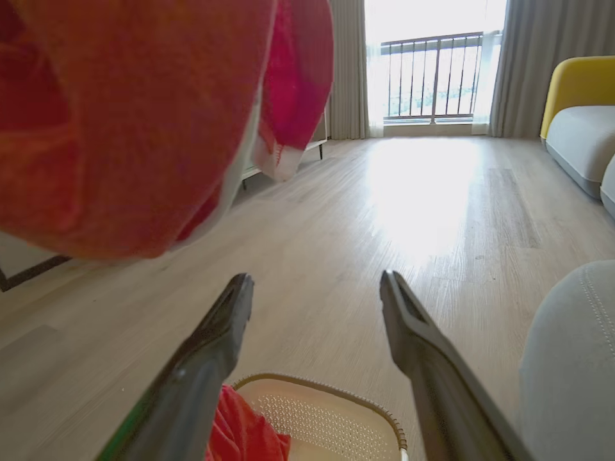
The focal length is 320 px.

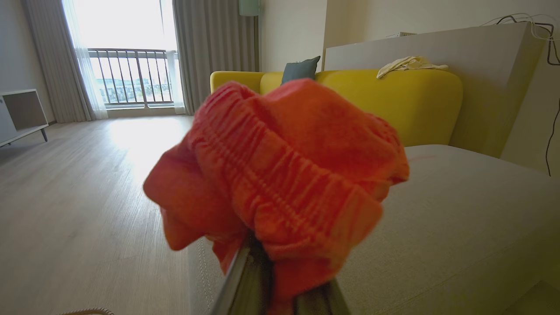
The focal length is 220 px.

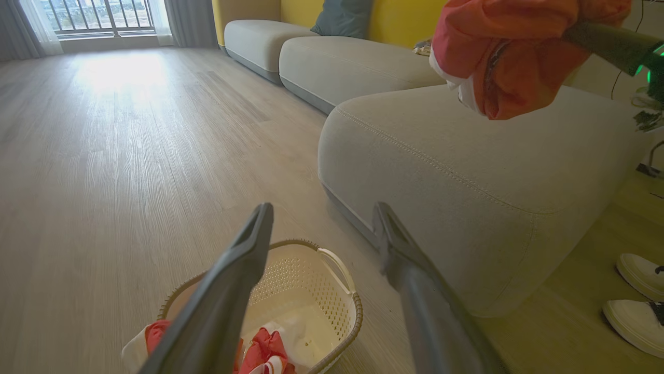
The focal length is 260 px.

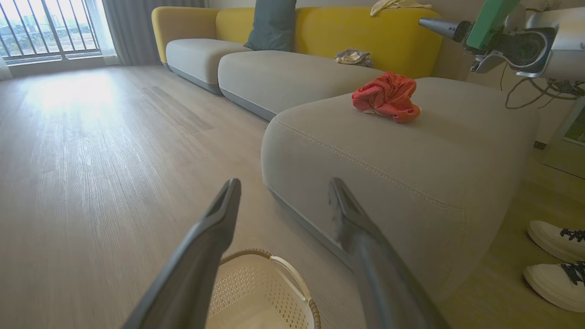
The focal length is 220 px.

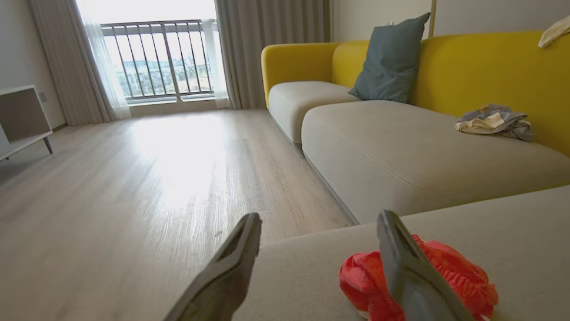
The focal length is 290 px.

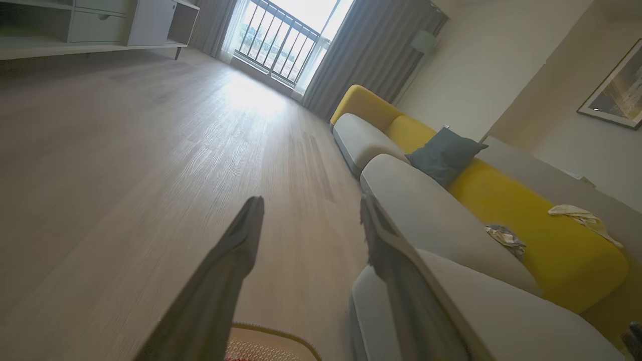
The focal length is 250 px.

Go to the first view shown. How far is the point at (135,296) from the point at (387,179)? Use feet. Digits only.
5.0
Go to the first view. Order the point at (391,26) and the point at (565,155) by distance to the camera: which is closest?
point at (565,155)
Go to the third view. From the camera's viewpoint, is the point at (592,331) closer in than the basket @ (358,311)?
Nope
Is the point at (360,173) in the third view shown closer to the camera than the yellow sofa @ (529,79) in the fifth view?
Yep
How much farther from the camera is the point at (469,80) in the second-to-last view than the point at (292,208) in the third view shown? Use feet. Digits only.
0.8
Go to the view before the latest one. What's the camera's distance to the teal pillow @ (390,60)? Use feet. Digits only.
4.7
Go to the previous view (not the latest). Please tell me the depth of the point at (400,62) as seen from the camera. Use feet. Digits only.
4.6
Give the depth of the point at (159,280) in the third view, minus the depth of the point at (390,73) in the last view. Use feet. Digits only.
-9.7
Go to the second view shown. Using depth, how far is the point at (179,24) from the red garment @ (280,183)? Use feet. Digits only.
12.2
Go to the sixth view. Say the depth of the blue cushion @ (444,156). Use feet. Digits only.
5.9
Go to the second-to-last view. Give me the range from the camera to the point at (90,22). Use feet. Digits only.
9.4
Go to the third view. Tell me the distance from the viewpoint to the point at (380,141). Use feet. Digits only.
1.8
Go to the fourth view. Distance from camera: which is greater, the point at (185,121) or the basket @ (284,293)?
point at (185,121)
